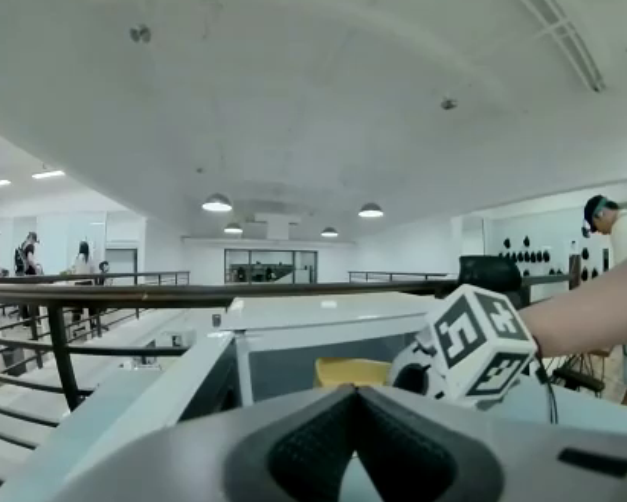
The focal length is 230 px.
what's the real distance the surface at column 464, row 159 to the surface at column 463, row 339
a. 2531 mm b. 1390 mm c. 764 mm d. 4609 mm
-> d
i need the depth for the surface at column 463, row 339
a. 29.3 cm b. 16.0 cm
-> b
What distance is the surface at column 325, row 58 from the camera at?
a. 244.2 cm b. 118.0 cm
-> a
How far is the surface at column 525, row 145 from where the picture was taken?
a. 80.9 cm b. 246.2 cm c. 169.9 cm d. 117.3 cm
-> b
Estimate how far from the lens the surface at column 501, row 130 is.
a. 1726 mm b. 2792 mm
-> b
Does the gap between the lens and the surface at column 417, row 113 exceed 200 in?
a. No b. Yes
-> a
